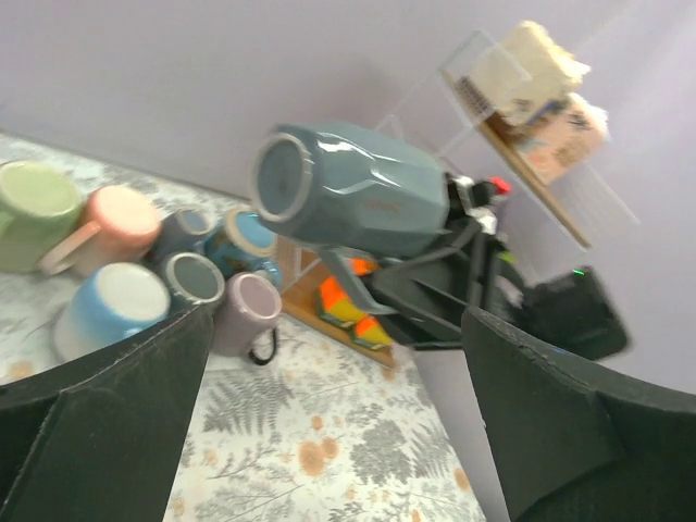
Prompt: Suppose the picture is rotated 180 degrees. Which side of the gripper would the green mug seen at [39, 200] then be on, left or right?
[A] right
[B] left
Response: A

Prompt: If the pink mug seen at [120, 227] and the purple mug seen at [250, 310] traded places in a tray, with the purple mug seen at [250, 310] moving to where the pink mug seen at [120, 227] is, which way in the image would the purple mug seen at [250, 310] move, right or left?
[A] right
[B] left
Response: B

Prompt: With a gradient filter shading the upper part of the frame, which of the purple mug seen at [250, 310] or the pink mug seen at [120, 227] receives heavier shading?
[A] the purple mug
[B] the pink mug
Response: B

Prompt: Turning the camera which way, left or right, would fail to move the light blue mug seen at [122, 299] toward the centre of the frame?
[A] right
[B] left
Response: A

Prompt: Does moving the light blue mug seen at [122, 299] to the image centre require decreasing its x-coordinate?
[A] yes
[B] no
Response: B

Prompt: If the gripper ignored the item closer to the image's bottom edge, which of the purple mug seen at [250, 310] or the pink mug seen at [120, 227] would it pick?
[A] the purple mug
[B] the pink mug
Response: B

